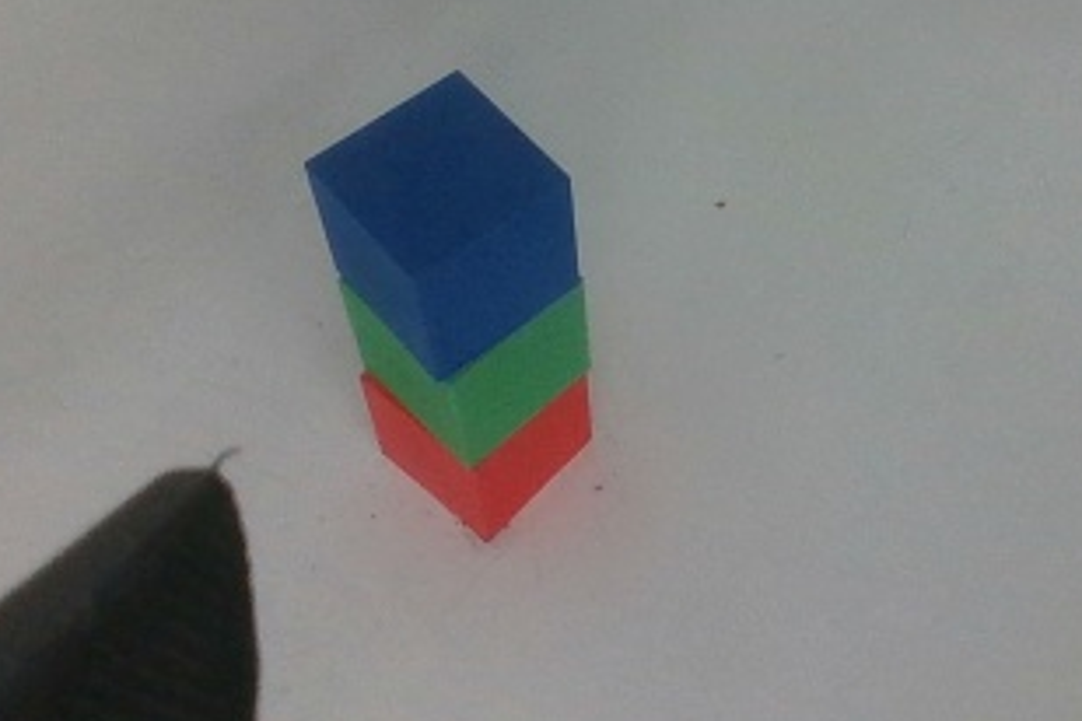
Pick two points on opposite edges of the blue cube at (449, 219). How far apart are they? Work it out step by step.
True span ≈ 6.9 cm
Endpoints: (379, 120), (522, 323)
Span in pixels = √((522 − 379)² + (323 − 120)²) = 248 px
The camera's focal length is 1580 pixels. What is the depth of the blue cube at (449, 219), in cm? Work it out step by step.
Depth = focal length × true span ÷ span in pixels = 1580 × 6.9 ÷ 248 = 44.0 cm
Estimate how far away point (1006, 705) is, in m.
0.476
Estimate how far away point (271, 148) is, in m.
0.608
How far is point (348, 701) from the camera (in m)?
0.481
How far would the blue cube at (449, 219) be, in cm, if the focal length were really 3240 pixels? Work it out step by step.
Depth = focal length × true span ÷ span in pixels = 3240 × 6.9 ÷ 248 = 90.1 cm
